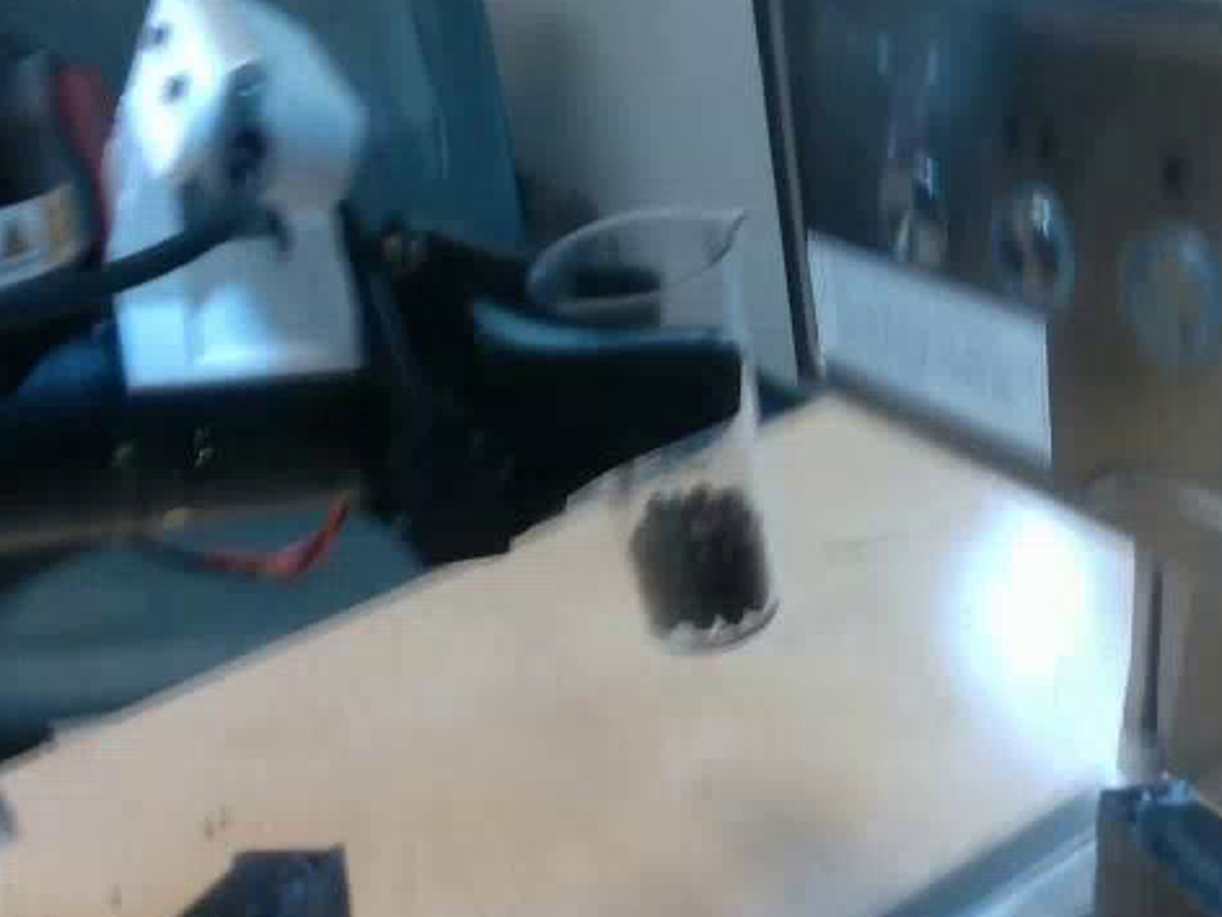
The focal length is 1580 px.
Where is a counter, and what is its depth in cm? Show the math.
Position in the image: (503, 809)
Endpoints: (1, 786), (1070, 786)
Span in pixels = 1070 - 1 = 1069 px
True span ≈ 43.3 cm
Distance = focal length * true span / span in pixels = 1580 * 43.3 / 1069 = 64.0 cm
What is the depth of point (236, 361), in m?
0.351
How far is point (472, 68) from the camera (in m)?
1.206
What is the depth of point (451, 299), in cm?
39.7
